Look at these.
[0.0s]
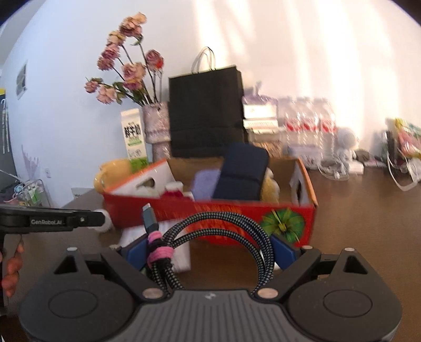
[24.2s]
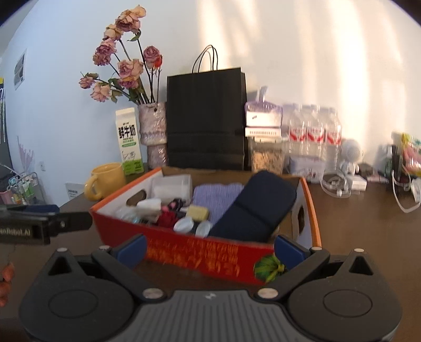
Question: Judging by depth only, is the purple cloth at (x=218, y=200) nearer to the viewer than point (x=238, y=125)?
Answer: Yes

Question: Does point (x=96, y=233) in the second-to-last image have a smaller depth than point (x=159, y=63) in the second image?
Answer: Yes

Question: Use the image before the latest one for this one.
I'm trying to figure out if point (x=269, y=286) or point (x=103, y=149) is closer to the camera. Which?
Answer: Point (x=269, y=286)

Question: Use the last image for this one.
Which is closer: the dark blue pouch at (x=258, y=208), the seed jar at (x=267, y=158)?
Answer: The dark blue pouch

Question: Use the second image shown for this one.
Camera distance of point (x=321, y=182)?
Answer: 0.491 metres

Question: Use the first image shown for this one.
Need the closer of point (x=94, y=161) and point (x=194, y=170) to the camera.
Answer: Point (x=194, y=170)

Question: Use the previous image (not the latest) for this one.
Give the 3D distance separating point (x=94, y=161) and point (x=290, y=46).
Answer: 1.135 metres

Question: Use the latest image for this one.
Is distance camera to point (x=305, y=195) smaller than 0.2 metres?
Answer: No

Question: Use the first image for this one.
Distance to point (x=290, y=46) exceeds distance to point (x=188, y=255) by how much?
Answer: 0.282 metres

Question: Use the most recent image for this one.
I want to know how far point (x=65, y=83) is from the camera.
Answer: 0.809 metres

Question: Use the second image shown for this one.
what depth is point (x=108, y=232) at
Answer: 0.273 metres

